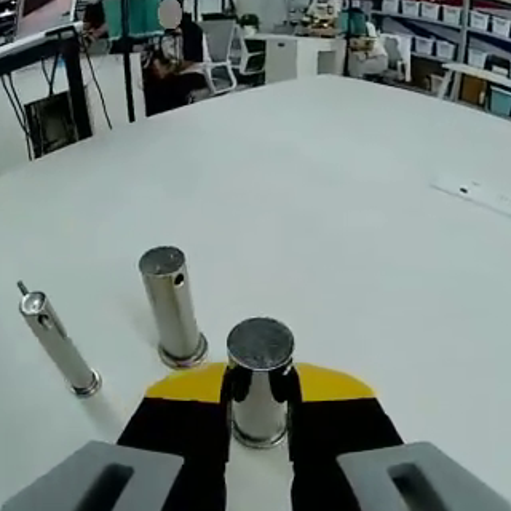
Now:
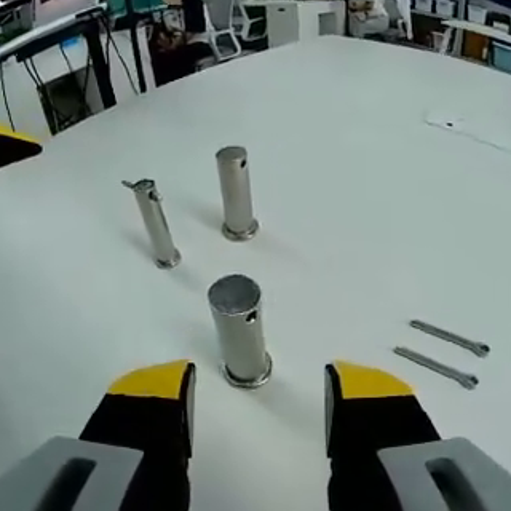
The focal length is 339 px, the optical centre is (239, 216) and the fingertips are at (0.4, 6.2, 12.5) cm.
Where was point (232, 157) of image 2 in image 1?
[167, 269]
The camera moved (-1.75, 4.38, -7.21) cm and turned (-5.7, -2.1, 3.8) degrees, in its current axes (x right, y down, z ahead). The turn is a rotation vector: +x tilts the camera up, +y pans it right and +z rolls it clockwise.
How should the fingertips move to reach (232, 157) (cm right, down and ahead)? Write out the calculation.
In image 1: (167, 269)
Lens distortion: small
Without the rotation = (167, 269) rotated by (5.7, 2.1, -3.8) degrees = (183, 239)
Shift in y = 239 - 157 = 82 px
Pixels from centre = 239 - 216 = 23 px
Depth = (focal length * move down - pixels from centre * move ahead) / shift = (339 * 4.38 - 23 * (-7.21)) / 82 = (1484.82 - (-165.83)) / 82 = 1650.65 / 82 = 20.1 cm
Right of the camera = (x - centre x) * depth / focal length = (232 - 239) * 20.1 / 339 = -0.4 cm
Down from the camera = (y - centre y) * depth / focal length = (157 - 216) * 20.1 / 339 = -3.5 cm
From the fingertips = (right, down, depth) - fingertips = (-0.4, -3.5, 20.1) - (0.4, 6.2, 12.5) = (-0.8, -9.7, 7.6) cm
If I closed now, would that point be between the fingertips? no
